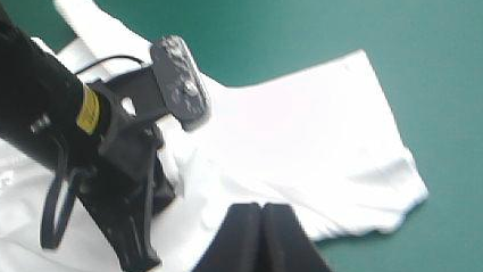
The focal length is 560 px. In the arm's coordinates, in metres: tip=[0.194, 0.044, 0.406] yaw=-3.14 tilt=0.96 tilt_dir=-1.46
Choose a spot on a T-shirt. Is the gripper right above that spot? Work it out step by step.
T-shirt: at (313, 123)
Spot straight below the gripper: below the picture
Gap right in the picture ≈ 0.003 m
Gap up in the picture ≈ 0.223 m
Picture right, in the arm's axes = (cos(yaw), sin(yaw)) = (cos(-3.14), sin(-3.14)) = (-1.000, -0.002)
Picture up, in the arm's axes = (-sin(yaw), cos(yaw)) = (0.002, -1.000)
Move = gap right × picture right + gap up × picture up = 0.003 × (-1.000, -0.002) + 0.223 × (0.002, -1.000) = (-0.003, -0.223) m
Target = tip + move = (0.194, 0.044) + (-0.003, -0.223) = (0.191, -0.179) m
Distance to move = √((-0.003)² + (-0.223)²) = 0.223 m
Lined up (within 0.02 m)? 0.223 ≥ 0.02, so no
